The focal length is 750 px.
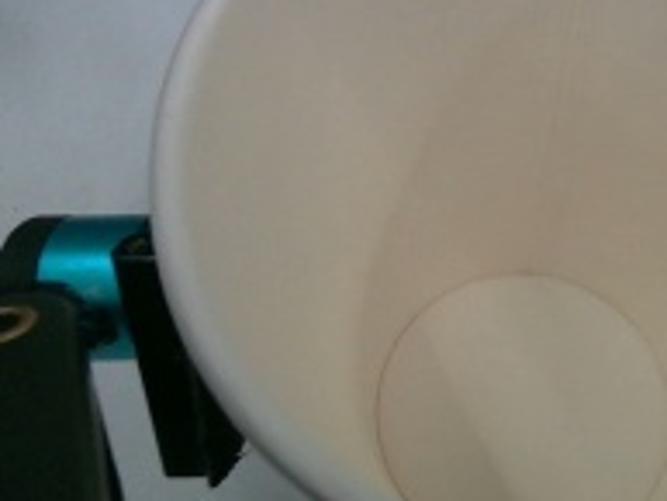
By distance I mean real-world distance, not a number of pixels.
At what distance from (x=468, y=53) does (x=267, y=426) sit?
49 millimetres

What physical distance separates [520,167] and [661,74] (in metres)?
0.02

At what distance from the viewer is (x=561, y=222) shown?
117mm

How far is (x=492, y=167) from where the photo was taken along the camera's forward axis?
0.330 feet

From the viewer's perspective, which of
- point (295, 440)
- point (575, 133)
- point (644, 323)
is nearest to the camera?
point (295, 440)

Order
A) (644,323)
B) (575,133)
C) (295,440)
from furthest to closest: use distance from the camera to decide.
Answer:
(644,323) > (575,133) > (295,440)

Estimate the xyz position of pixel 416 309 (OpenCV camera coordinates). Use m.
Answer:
(0.015, 0.011, 0.136)

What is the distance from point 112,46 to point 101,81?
0.01m

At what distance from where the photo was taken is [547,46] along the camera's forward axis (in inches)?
3.31

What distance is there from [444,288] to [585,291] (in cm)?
2.7

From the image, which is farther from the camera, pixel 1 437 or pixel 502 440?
pixel 502 440

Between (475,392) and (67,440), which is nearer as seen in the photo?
(67,440)

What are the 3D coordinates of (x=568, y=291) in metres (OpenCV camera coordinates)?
(0.045, 0.008, 0.139)

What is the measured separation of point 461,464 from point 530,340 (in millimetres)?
27

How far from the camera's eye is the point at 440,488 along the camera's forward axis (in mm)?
121

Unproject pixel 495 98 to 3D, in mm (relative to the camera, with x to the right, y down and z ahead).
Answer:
(20, -19, 90)

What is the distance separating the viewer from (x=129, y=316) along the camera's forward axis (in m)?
0.08

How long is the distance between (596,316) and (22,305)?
98 millimetres

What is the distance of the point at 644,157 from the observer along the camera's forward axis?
92mm

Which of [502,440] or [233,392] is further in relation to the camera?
[502,440]

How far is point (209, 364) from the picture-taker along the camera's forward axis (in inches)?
2.34

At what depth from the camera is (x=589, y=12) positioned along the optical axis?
0.08m

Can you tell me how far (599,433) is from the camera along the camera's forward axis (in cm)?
12.1
